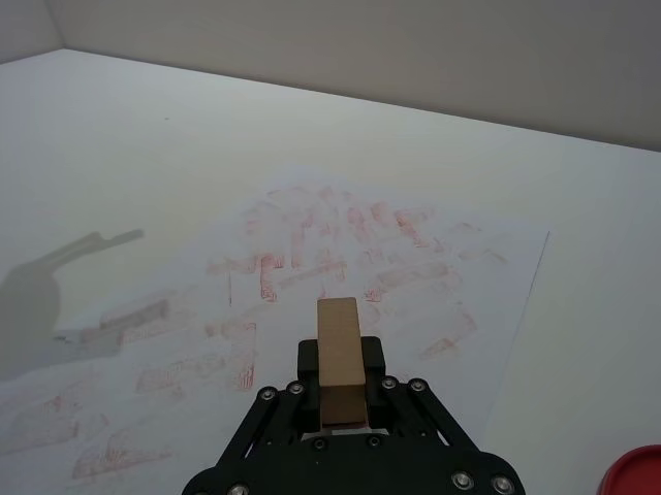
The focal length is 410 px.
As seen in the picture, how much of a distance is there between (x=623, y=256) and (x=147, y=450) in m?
0.28

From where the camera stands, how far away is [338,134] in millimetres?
390

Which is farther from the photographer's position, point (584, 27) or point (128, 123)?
point (128, 123)

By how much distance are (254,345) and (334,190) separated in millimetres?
151

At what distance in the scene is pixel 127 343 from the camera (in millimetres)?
216

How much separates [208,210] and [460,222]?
18.4 cm

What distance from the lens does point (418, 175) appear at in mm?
328

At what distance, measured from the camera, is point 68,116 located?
463mm

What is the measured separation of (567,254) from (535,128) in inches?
7.22

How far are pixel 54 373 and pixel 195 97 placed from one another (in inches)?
14.72

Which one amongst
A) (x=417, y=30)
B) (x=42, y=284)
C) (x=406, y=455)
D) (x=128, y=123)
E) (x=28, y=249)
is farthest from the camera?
(x=128, y=123)

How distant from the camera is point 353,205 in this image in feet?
0.99

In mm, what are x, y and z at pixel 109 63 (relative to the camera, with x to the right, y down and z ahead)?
(-332, -281, 612)

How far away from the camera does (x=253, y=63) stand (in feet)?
1.68

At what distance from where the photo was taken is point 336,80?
0.47 metres

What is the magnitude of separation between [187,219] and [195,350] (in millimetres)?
123

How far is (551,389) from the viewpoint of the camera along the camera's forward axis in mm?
186

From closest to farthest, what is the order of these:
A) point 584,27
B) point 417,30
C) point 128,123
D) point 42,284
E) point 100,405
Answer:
point 100,405, point 42,284, point 584,27, point 417,30, point 128,123

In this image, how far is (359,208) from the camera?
0.30 m

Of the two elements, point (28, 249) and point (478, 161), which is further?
point (478, 161)

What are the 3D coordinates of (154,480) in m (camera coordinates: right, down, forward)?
(-0.070, 0.094, 0.163)

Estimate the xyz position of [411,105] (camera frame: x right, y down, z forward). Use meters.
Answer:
(0.089, -0.153, 0.436)

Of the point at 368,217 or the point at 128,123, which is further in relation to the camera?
the point at 128,123
